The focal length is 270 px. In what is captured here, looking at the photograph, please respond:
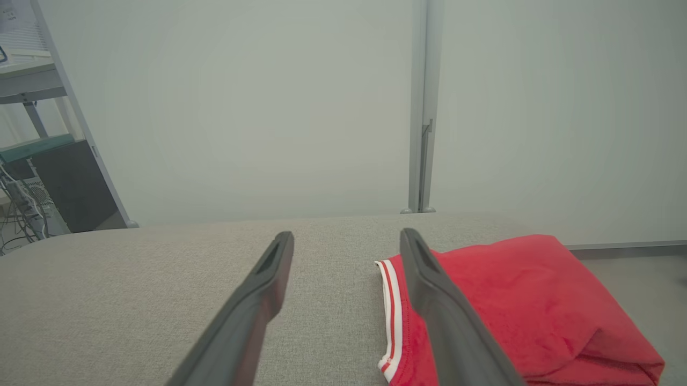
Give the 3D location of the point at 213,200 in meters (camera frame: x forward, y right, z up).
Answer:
(0.845, -0.418, 0.044)

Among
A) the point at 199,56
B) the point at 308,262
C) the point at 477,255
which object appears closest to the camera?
the point at 477,255

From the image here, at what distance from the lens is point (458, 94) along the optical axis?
0.70 meters

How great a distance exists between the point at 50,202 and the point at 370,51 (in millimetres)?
1356

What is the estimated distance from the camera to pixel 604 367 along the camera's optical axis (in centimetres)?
20.0

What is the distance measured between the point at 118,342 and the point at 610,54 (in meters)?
1.15

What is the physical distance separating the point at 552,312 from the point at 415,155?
60.8 centimetres

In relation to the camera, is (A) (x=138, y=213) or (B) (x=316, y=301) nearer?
(B) (x=316, y=301)

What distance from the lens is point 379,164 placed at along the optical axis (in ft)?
2.58

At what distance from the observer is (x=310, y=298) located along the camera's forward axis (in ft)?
1.03

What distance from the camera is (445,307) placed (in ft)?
0.24

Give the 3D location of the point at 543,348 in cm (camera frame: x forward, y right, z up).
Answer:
(20.2, 15.8, -10.6)

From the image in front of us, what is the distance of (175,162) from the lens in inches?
31.20

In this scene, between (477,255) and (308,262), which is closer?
(477,255)

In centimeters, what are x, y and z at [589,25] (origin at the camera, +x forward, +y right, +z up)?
(62.3, 61.6, 47.3)

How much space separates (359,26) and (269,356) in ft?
2.42

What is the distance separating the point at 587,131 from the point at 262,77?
0.92m

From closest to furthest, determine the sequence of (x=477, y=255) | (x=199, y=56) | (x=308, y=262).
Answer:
(x=477, y=255)
(x=308, y=262)
(x=199, y=56)

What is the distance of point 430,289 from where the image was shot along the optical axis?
8.0 cm

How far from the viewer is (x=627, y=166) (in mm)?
754

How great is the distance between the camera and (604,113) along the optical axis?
0.70 meters

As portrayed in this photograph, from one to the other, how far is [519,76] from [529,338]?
28.79 inches

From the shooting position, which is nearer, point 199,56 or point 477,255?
point 477,255
